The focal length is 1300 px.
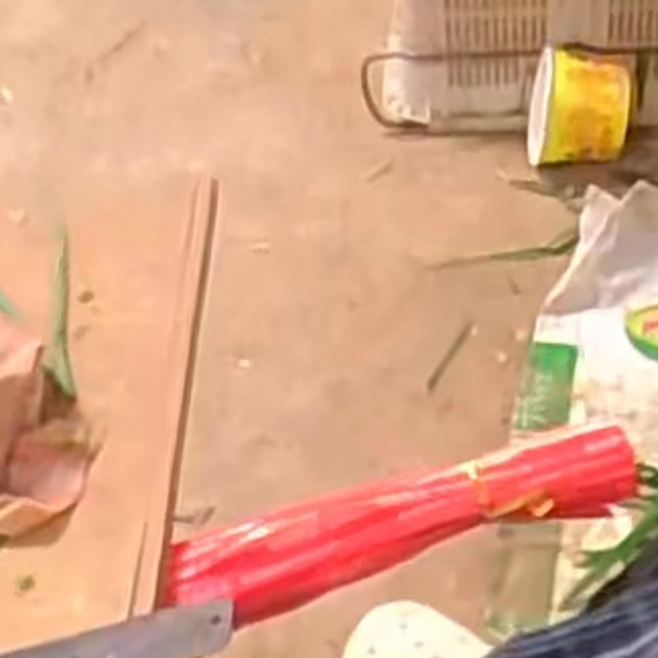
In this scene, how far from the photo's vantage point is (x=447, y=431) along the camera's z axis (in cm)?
116.9

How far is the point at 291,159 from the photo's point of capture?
152.6cm

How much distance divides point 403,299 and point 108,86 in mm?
607

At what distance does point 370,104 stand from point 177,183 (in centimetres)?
26.4

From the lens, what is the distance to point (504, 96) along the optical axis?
156.0 cm

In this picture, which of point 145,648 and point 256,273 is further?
point 256,273

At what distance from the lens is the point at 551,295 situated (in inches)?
51.00

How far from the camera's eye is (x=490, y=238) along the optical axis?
1414 millimetres

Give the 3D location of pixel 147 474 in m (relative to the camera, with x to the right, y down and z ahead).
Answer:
(-0.088, 0.070, 0.626)

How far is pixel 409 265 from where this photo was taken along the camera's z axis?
4.536 ft

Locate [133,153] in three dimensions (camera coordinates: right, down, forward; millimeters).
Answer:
(-244, -219, 1605)

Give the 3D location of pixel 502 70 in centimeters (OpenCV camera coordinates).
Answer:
(21.0, -31.3, 155.9)

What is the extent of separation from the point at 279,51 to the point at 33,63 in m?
0.354

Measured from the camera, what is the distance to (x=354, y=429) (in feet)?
3.856

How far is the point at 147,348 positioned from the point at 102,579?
154 millimetres

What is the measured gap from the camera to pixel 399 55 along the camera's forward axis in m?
1.543

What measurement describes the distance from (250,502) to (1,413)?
533 millimetres

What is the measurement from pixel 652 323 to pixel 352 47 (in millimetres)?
629

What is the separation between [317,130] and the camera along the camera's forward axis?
1.570 metres
